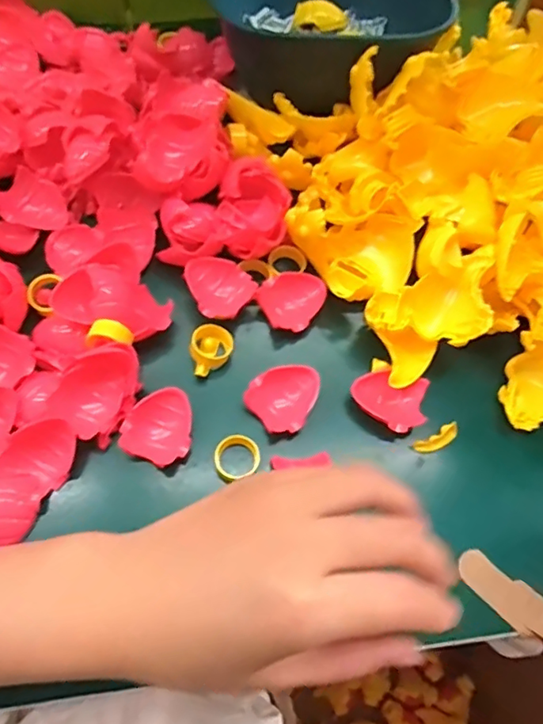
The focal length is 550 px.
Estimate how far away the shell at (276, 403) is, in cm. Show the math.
Opposite edges: (243, 398), (317, 398)
Actual size ~ 4.5 cm
Size in pixels = 317 - 243 = 74 px
Depth = focal length * actual size / size in pixels = 550 * 4.5 / 74 = 33.4 cm
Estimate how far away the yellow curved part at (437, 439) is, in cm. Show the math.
Opposite edges: (414, 450), (457, 425)
Actual size ~ 3.0 cm
Size in pixels = sqrt((457 - 414)**2 + (450 - 425)**2) = 50 px
Depth = focal length * actual size / size in pixels = 550 * 3.0 / 50 = 33.0 cm
